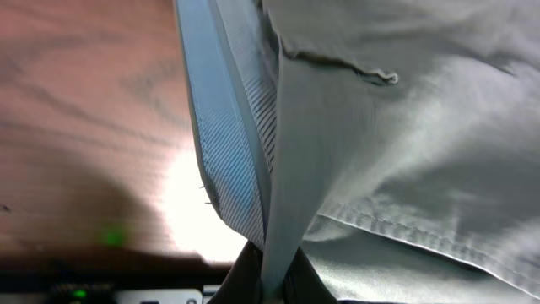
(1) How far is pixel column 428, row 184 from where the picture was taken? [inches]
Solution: I'd say 8.8 inches.
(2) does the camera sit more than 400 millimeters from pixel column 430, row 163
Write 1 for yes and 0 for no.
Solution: 0
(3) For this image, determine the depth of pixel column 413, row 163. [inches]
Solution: Estimated at 8.7 inches.
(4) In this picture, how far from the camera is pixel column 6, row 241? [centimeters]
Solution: Close to 22.6 centimeters.
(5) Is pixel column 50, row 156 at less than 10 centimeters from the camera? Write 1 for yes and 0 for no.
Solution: 0
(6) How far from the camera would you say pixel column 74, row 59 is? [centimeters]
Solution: The depth is 19.6 centimeters.
